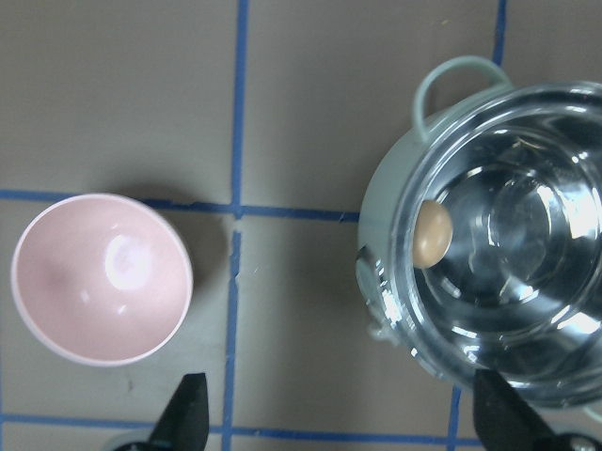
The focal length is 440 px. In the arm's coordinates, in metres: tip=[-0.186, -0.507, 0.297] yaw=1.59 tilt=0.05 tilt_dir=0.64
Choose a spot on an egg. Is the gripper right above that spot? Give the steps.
Egg: at (434, 229)
Spot straight below the gripper: (307, 240)
Error right in the picture ≈ 0.104 m
Error up in the picture ≈ 0.023 m
Picture right, in the arm's axes = (cos(yaw), sin(yaw)) = (cos(1.59), sin(1.59)) = (-0.019, 1.000)
Picture up, in the arm's axes = (-sin(yaw), cos(yaw)) = (-1.000, -0.019)
Move = error right × picture right + error up × picture up = 0.104 × (-0.019, 1.000) + 0.023 × (-1.000, -0.019) = (-0.025, 0.104) m
Goal = tip + move = (-0.186, -0.507) + (-0.025, 0.104) = (-0.211, -0.403) m
Length of the move = √((-0.025)² + 0.104²) = 0.107 m
Lined up (within 0.02 m)? 0.107 ≥ 0.02, so no
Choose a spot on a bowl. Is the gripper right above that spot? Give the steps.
Bowl: at (101, 272)
Spot straight below the gripper: (307, 240)
Error right in the picture ≈ -0.205 m
Error up in the picture ≈ -0.025 m
Picture right, in the arm's axes = (cos(yaw), sin(yaw)) = (cos(1.59), sin(1.59)) = (-0.019, 1.000)
Picture up, in the arm's axes = (-sin(yaw), cos(yaw)) = (-1.000, -0.019)
Move = error right × picture right + error up × picture up = -0.205 × (-0.019, 1.000) + (-0.025) × (-1.000, -0.019) = (0.029, -0.205) m
Goal = tip + move = (-0.186, -0.507) + (0.029, -0.205) = (-0.157, -0.712) m
Length of the move = √(0.029² + (-0.205)²) = 0.207 m
Lined up (within 0.02 m)? 0.207 ≥ 0.02, so no
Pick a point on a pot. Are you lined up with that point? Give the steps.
Pot: at (509, 304)
Spot straight below the gripper: (307, 240)
Error right in the picture ≈ 0.193 m
Error up in the picture ≈ -0.058 m
Picture right, in the arm's axes = (cos(yaw), sin(yaw)) = (cos(1.59), sin(1.59)) = (-0.019, 1.000)
Picture up, in the arm's axes = (-sin(yaw), cos(yaw)) = (-1.000, -0.019)
Move = error right × picture right + error up × picture up = 0.193 × (-0.019, 1.000) + (-0.058) × (-1.000, -0.019) = (0.054, 0.194) m
Goal = tip + move = (-0.186, -0.507) + (0.054, 0.194) = (-0.132, -0.313) m
Length of the move = √(0.054² + 0.194²) = 0.201 m
Lined up (within 0.02 m)? 0.201 ≥ 0.02, so no
